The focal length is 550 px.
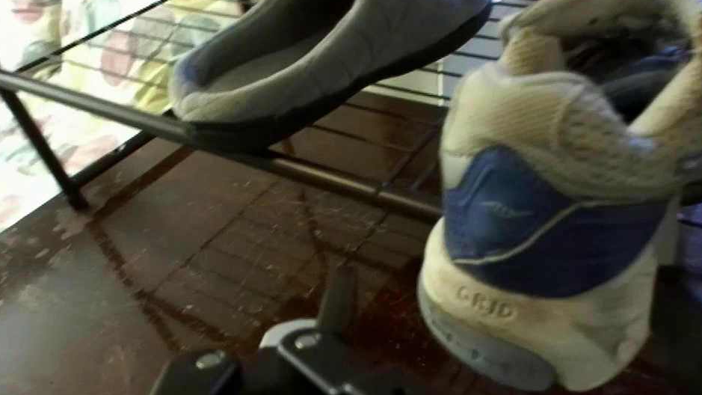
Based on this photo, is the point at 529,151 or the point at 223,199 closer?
the point at 529,151

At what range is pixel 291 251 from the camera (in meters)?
0.48

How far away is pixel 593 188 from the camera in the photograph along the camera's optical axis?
0.432 ft

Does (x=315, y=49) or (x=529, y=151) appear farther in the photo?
(x=315, y=49)

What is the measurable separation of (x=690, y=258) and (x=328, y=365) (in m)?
0.39

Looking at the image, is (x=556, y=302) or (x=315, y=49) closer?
(x=556, y=302)

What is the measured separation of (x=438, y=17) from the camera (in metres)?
0.36

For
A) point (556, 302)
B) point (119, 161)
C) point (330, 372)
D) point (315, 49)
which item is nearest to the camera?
point (330, 372)

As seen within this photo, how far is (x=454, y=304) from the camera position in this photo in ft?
0.53

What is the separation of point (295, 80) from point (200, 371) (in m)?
0.23

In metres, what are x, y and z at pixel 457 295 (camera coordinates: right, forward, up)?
(0.032, 0.160, -0.029)

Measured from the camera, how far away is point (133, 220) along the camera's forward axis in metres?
0.55

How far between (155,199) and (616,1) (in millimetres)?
495

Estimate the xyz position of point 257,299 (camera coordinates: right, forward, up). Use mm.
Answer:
(-74, 443, -82)

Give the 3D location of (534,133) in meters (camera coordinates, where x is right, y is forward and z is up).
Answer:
(0.045, 0.132, 0.016)

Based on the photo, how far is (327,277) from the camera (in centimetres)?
44.8

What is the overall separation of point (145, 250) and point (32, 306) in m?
0.10

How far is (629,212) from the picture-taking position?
13.6 centimetres

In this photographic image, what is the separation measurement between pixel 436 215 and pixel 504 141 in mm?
148

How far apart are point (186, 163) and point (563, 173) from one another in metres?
0.53

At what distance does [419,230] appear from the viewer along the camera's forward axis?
470mm

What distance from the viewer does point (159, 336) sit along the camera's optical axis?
0.43 m

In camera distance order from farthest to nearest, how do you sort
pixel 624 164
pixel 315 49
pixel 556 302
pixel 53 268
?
1. pixel 53 268
2. pixel 315 49
3. pixel 556 302
4. pixel 624 164
